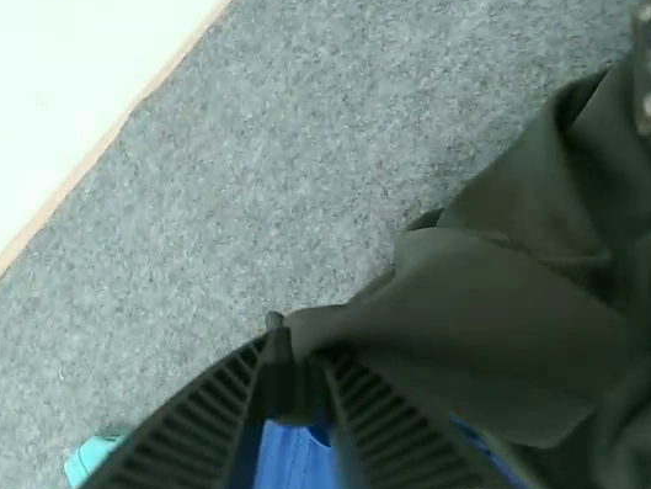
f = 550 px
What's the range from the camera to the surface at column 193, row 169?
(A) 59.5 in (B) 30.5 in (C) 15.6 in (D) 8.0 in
(C) 15.6 in
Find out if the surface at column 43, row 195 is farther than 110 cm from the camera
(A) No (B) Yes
(A) No
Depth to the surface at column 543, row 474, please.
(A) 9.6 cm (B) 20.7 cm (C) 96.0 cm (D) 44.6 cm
(B) 20.7 cm
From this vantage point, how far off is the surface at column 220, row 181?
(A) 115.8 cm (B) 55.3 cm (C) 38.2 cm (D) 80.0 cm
(C) 38.2 cm
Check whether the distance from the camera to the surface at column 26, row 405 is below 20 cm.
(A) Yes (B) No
(B) No
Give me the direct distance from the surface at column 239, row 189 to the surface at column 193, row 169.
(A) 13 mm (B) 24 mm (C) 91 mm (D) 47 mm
(D) 47 mm
